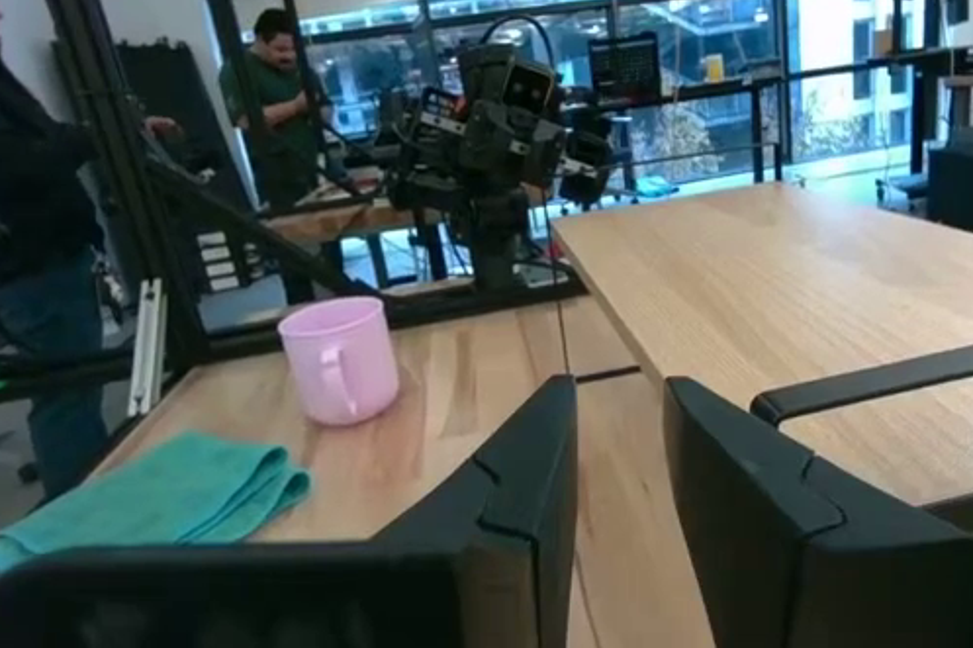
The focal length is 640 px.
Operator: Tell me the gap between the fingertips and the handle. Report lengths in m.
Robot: The handle lies roughly 0.442 meters from the fingertips.
